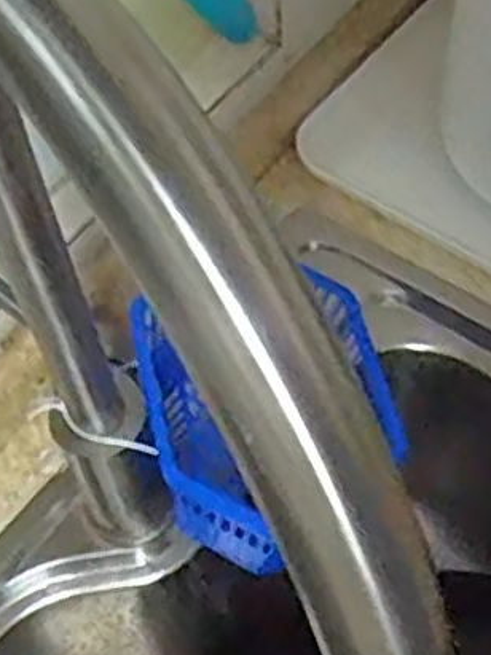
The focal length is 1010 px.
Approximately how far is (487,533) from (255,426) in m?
0.56

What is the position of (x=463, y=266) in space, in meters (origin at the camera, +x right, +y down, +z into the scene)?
(0.129, -0.036, 0.596)

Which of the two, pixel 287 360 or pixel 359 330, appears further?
pixel 359 330

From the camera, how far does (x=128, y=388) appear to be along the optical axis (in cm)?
45.5

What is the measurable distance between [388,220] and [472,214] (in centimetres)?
5.1

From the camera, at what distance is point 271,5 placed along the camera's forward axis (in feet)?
1.99

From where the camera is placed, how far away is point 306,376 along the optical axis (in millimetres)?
153

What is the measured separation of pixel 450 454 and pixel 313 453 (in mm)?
545

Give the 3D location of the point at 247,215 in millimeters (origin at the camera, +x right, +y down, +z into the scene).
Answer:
(0, -17, 153)

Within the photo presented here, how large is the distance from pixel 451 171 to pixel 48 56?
503mm

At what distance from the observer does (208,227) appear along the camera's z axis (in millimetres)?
151

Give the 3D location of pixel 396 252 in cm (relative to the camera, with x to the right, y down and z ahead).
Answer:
(9.1, -4.5, 60.5)

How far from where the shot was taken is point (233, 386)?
5.96 inches

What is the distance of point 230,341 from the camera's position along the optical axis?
0.15m

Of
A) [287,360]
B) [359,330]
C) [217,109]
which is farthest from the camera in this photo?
[217,109]

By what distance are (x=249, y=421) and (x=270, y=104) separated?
51.5cm

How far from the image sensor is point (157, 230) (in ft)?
0.49

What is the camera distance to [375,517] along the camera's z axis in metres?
0.16

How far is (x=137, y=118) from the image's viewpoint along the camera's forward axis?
0.504 feet

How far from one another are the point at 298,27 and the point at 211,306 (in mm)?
510

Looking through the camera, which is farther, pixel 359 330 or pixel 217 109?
pixel 217 109

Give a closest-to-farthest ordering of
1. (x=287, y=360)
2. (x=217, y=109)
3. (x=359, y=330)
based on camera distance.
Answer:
1. (x=287, y=360)
2. (x=359, y=330)
3. (x=217, y=109)
